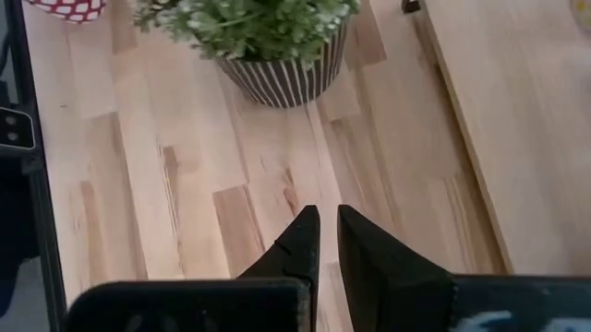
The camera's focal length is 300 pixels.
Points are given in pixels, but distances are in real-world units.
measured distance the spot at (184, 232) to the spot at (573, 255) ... 362 millimetres.
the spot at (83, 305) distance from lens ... 34 millimetres.
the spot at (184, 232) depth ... 321 millimetres.
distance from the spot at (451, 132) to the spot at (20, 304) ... 499 millimetres.
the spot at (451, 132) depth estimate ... 311 millimetres.
